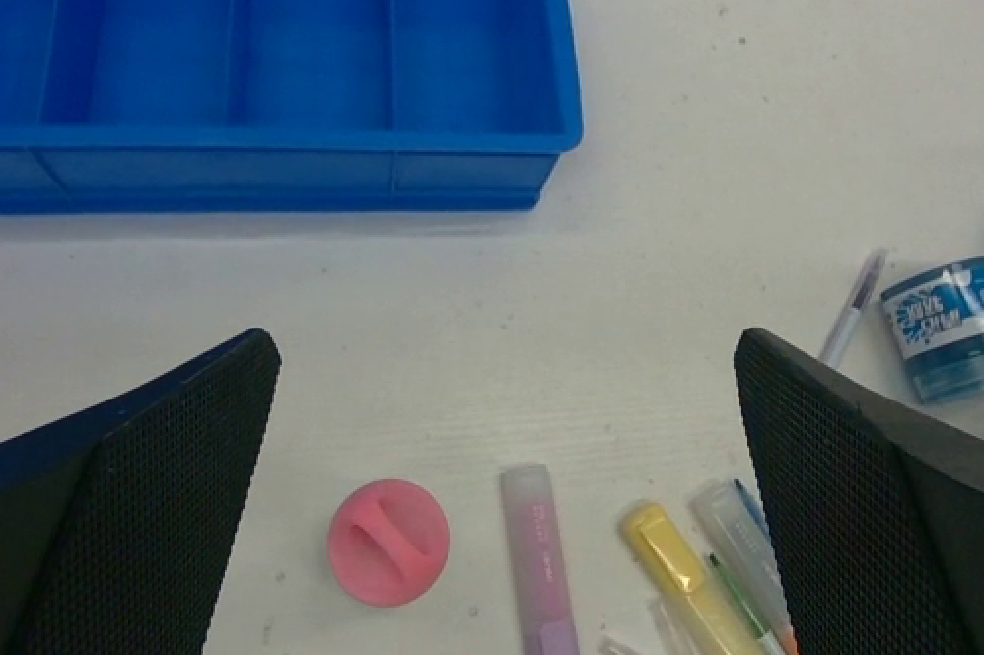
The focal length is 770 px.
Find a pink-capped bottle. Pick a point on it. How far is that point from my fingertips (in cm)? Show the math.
Where the fingertips would meet: at (496, 381), depth: about 14.8 cm
Pink-capped bottle: at (389, 539), depth: about 25.2 cm
Ahead = object depth - fingertip depth = 25.2 - 14.8 = 10.4 cm
Right of the fingertips: about -4.1 cm
Down from the fingertips: about 6.9 cm
Total distance = sqrt(ahead^2 + right^2 + down^2) = sqrt(10.4^2 + (-4.1)^2 + 6.9^2) = 13.1 cm
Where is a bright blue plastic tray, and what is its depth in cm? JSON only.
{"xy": [564, 30], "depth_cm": 40.5}
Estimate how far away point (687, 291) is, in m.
0.456
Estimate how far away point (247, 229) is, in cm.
41.5
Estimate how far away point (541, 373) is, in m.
0.419
